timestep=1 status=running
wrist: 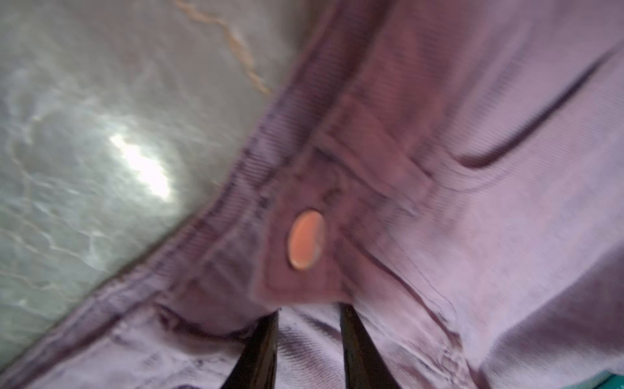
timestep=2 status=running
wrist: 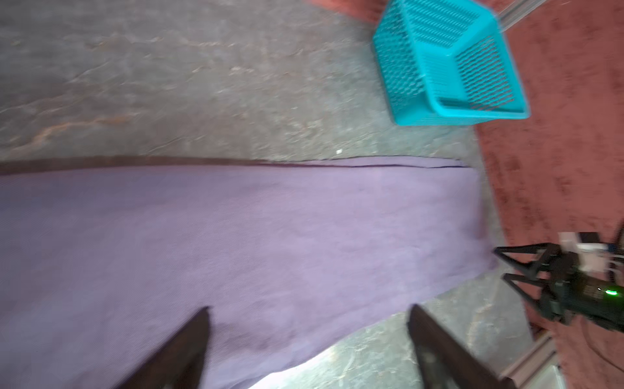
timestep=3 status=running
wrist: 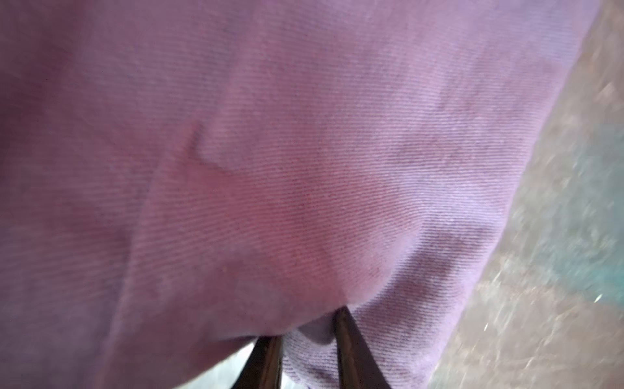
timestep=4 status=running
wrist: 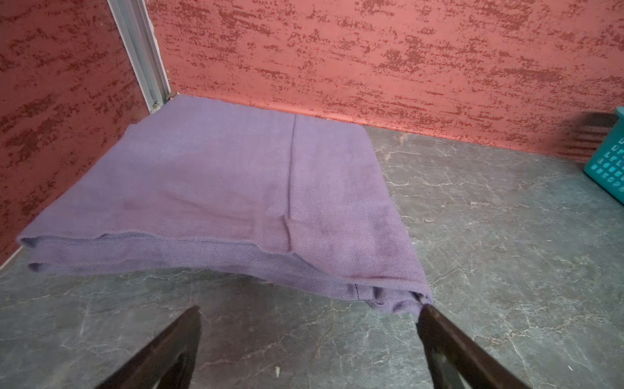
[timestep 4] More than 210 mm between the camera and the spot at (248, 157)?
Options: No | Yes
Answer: Yes
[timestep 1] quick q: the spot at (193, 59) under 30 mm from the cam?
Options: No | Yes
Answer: No
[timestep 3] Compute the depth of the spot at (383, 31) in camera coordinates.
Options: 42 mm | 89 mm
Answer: 89 mm
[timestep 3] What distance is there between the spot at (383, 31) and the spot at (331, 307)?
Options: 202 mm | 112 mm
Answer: 112 mm
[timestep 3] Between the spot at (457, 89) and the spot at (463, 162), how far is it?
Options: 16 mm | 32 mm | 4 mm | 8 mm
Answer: 32 mm
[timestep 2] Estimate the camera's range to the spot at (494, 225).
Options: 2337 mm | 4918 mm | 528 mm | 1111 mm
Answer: 528 mm
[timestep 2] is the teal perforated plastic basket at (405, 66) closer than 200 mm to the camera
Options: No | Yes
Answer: No
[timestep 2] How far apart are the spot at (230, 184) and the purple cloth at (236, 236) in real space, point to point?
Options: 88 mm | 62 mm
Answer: 62 mm
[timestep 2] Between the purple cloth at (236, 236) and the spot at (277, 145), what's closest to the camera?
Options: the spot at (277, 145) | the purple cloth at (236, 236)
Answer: the purple cloth at (236, 236)
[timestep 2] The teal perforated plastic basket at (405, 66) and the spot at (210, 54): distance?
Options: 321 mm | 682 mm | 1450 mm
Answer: 321 mm
